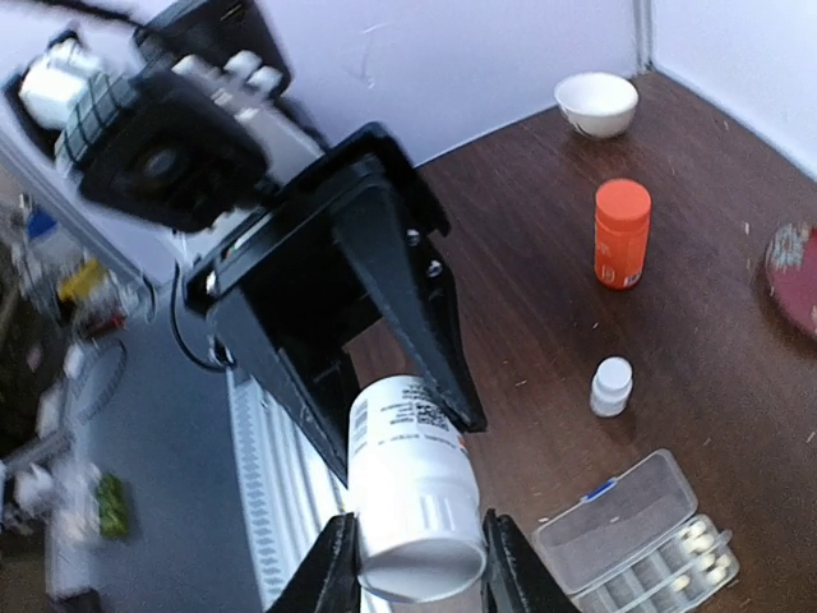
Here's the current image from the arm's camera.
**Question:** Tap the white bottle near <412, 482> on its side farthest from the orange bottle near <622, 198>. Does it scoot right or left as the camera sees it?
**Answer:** Right.

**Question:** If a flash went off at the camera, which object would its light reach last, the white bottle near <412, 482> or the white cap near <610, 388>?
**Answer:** The white cap.

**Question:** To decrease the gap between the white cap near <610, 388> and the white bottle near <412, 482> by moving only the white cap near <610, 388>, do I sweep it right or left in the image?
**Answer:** Left.

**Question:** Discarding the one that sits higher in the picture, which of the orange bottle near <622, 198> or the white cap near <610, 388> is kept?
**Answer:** The white cap.

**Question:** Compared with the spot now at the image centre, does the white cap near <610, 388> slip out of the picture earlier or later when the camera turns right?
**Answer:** Later.

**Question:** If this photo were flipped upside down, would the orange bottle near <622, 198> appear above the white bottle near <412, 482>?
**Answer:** No.

